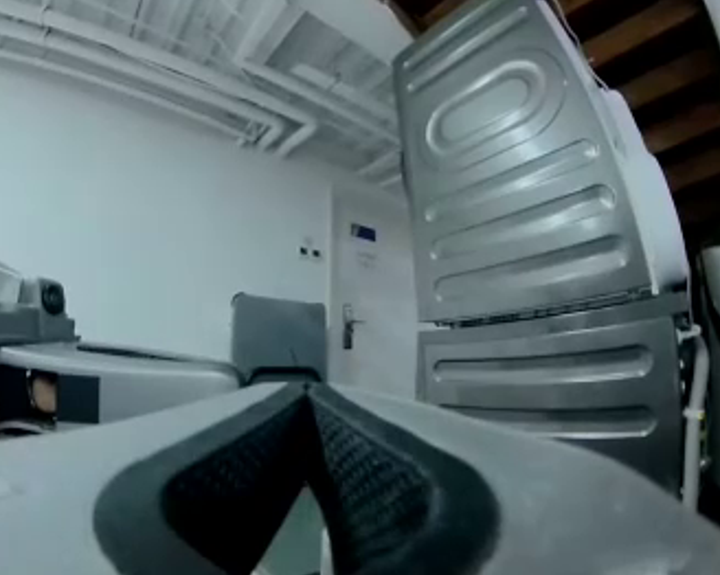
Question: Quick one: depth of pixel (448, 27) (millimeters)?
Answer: I'd say 748 mm.

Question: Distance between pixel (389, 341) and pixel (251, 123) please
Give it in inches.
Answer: Around 79.8 in.

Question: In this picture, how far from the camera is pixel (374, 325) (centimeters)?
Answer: It's about 273.5 cm away.

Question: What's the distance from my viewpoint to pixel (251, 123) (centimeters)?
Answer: I'd say 203.2 cm.

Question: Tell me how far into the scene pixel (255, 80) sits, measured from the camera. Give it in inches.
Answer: Estimated at 69.6 in.

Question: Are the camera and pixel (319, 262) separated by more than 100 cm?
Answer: yes

